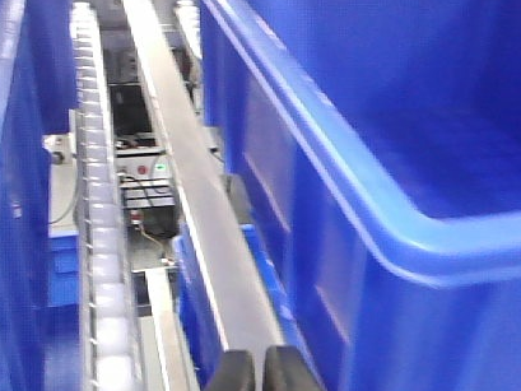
How far ahead along the tool axis is the roller track at pixel x=112, y=339 from the TCP?
=> I'd say 266 mm.
How far is the roller track at pixel x=112, y=339 displaced sideways from the gripper fingers?
=> It comes to 95 mm left.
